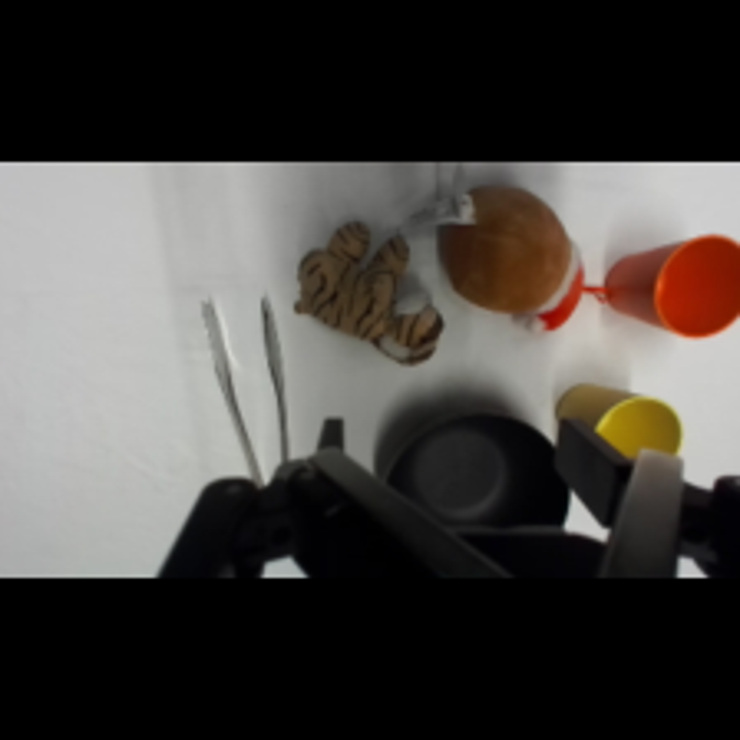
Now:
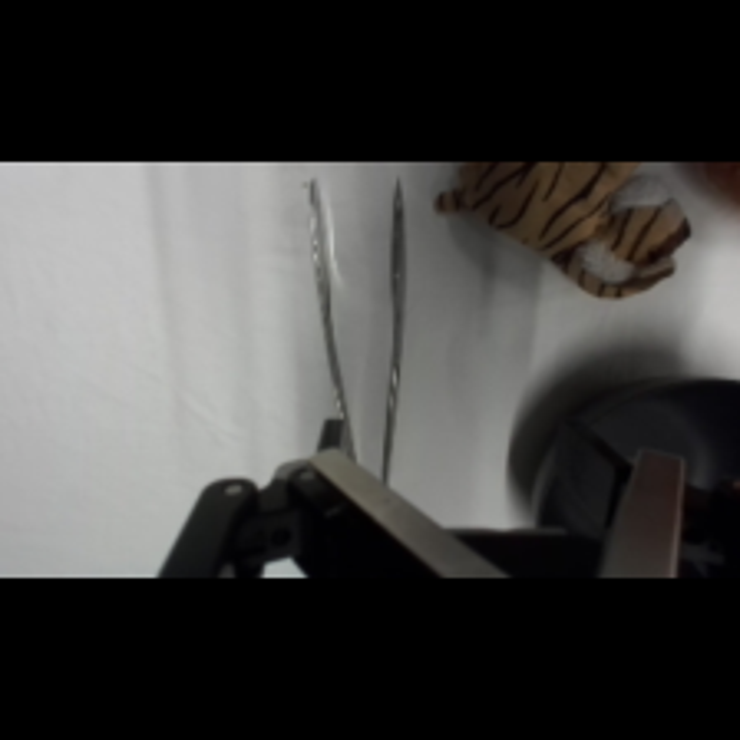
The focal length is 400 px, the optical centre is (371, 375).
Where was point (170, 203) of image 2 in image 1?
[103, 322]
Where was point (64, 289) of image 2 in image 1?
[24, 389]
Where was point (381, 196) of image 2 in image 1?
[257, 306]
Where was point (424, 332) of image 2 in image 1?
[301, 393]
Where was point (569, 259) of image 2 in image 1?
[378, 343]
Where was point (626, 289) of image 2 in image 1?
[412, 361]
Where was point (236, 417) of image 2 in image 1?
[169, 470]
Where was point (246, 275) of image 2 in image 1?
[166, 367]
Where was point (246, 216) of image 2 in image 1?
[161, 326]
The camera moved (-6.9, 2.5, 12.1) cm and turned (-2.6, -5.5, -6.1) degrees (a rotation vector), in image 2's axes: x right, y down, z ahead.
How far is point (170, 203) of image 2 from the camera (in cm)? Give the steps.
In image 1: (103, 322)
Lens distortion: small
Without the rotation = (103, 322) rotated by (2.6, 5.5, 6.1) degrees = (161, 282)
Parallax in y = 282 − 203 = 79 px
Pixels from centre = 282 − 375 = -93 px
Depth = (focal length × move down − pixels from centre × move ahead) / parallax = (400 × 2.5 − (-93) × 12.1) / 79 = (1000 − (-1125.3)) / 79 = 2125.3 / 79 = 26.9 cm
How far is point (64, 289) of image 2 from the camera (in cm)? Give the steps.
In image 1: (24, 389)
Lens distortion: small
Without the rotation = (24, 389) rotated by (2.6, 5.5, 6.1) degrees = (87, 338)
Parallax in y = 338 − 289 = 49 px
Pixels from centre = 338 − 375 = -37 px
Depth = (focal length × move down − pixels from centre × move ahead) / parallax = (400 × 2.5 − (-37) × 12.1) / 49 = (1000 − (-447.7)) / 49 = 1447.7 / 49 = 29.5 cm
